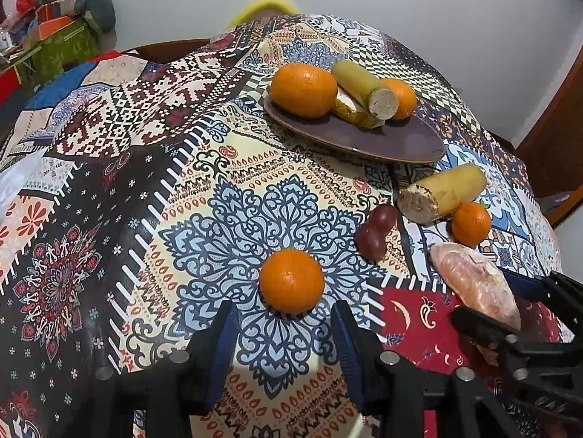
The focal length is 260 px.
(1) Direction check: does moving the small orange at <291, 277> to the brown plate at <409, 140> mean going left or right in the image?
Solution: right
(2) Is the width of the small orange at <291, 277> shorter than 6 cm?
Solution: yes
(3) Using the brown plate at <409, 140> as the origin, is the small orange at <291, 277> up or down along the image's vertical axis?
Solution: down
